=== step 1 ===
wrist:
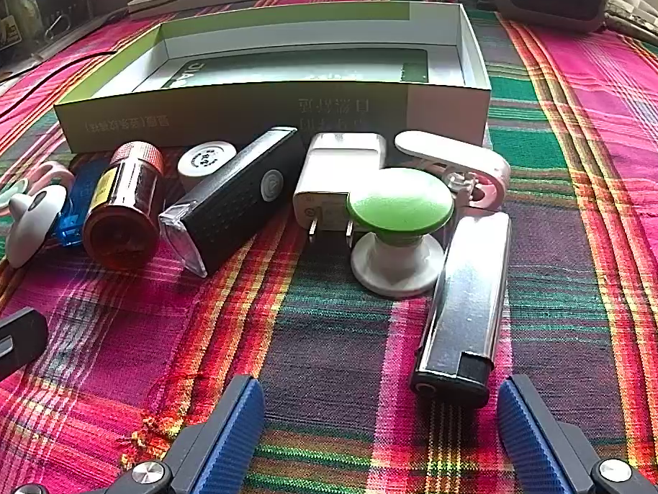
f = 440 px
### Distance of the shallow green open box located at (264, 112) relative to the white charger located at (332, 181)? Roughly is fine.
about 67 millimetres

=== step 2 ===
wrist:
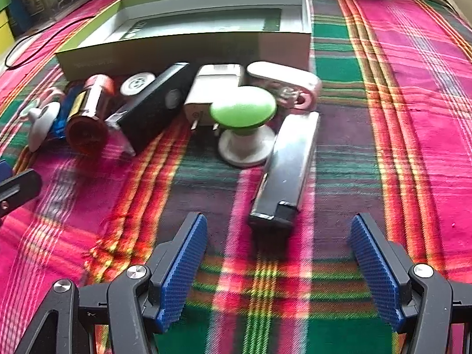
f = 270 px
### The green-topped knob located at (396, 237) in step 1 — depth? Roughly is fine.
about 137 millimetres

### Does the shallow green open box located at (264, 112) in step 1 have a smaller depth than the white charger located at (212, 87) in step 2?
no

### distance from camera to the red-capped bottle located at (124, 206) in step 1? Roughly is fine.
about 139 millimetres

